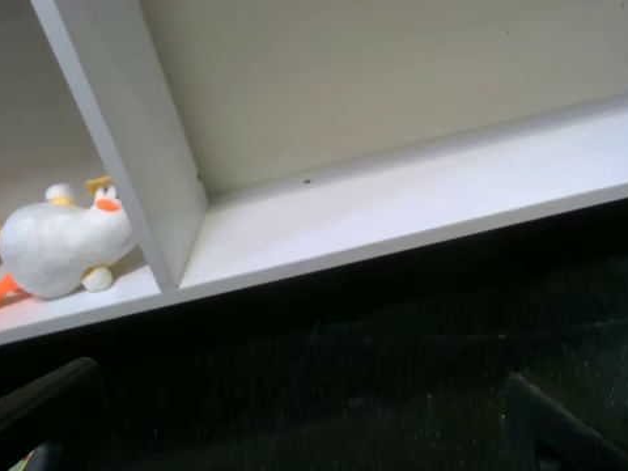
What depth would a depth sensor at the camera report for the white plush duck at 55,242?
1) 32.1 centimetres
2) 14.7 centimetres
1)

Which way is the upright divider at 121,131 from the gripper, left or right?
1) left
2) right
1)

Which way is the white plush duck at 55,242, left or right of the gripper jaws?
1) left
2) right
1)

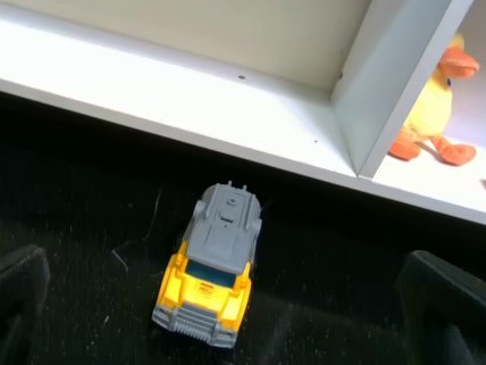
What depth would a depth sensor at the camera report for the toy truck at 212,263?
1) 22.3 centimetres
2) 11.7 centimetres
3) 81.3 centimetres
4) 42.6 centimetres
1)

